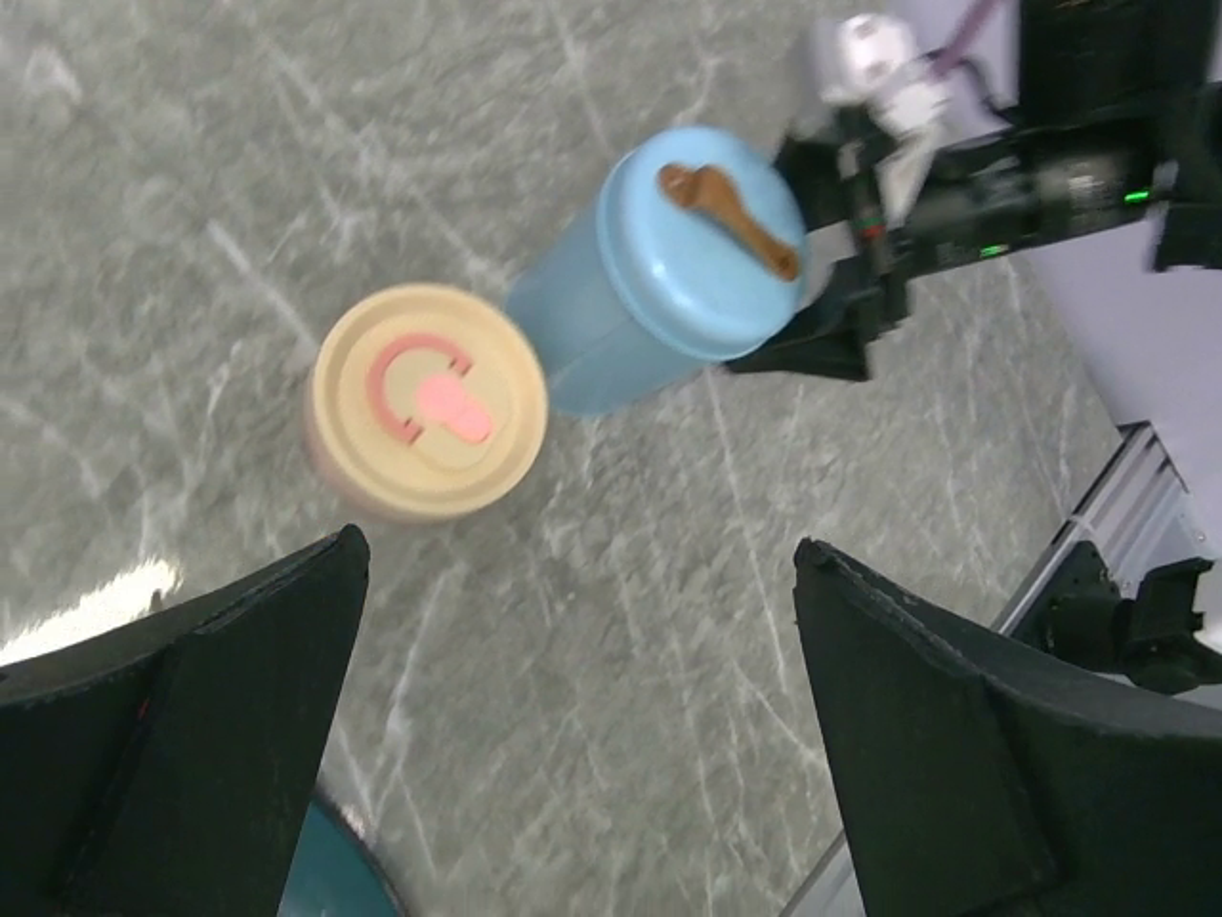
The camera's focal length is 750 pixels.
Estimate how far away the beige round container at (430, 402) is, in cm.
36.4
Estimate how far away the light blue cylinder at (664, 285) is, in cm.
34.0
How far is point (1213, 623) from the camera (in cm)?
51.6
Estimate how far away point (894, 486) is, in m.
0.59
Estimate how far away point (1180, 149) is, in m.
0.29
